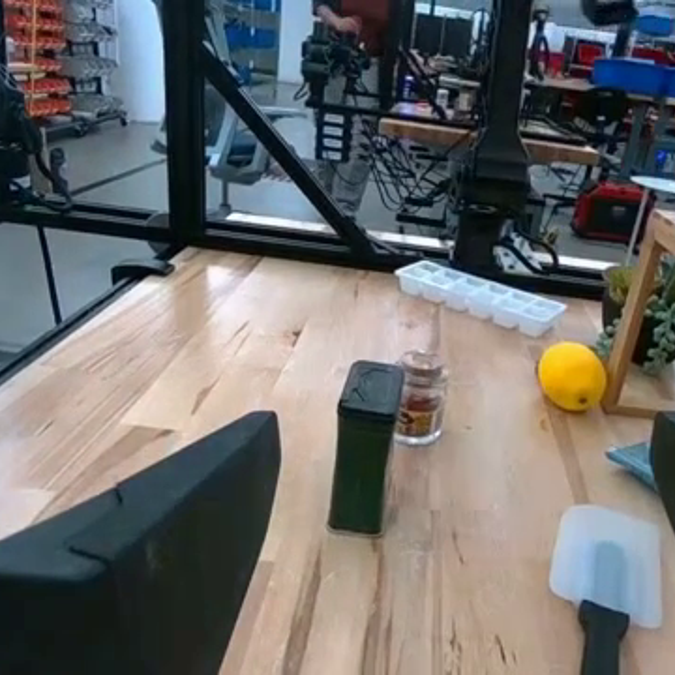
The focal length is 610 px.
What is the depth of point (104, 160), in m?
4.08
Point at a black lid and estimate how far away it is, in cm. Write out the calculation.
Location: (370, 400)
Edge pixels: (344, 388), (400, 395)
Span in pixels = sqrt((400 - 344)^2 + (395 - 388)^2) = 56 px
True span: about 3.0 cm
Depth = focal length * true span / span in pixels = 610 * 3.0 / 56 = 32.7 cm
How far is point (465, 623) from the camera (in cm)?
29.5
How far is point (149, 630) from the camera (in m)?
0.07
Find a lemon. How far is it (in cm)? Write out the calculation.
Location: (570, 372)
Edge pixels: (539, 376), (604, 376)
Span in pixels = 604 - 539 = 65 px
True span: about 5.1 cm
Depth = focal length * true span / span in pixels = 610 * 5.1 / 65 = 47.9 cm
